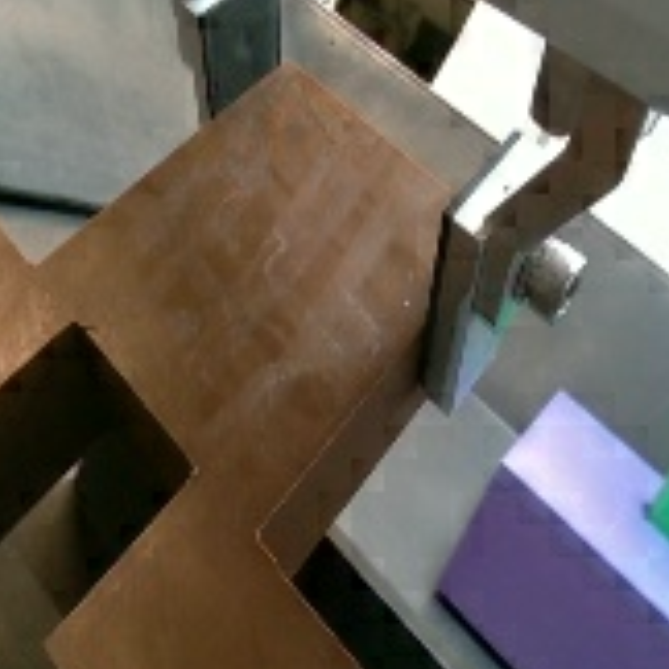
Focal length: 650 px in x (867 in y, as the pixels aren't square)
Operator: Roughly how far is point (183, 625) from point (138, 101) in the actual scene? Use a full sentence.
Robot: The 3D distance between point (183, 625) and point (138, 101) comes to 35.5 cm.
Operator: How much further from the camera does point (658, 505) appear to be than point (76, 307)? Use a full sentence.
Robot: Taking point (76, 307) as the reference, point (658, 505) is farther away by 21.4 cm.
Operator: What's the z-distance of point (328, 220) from the camera? Use a full sentence.
Robot: The camera is separated from point (328, 220) by 12.3 cm.
Operator: So how far away from us is point (282, 654) in this picture? Use a full sentence.
Robot: In camera coordinates, point (282, 654) has a depth of 8.5 cm.
Operator: What distance separates point (369, 551) from the camera? Use a full sentence.
Robot: The camera depth at point (369, 551) is 26.5 cm.
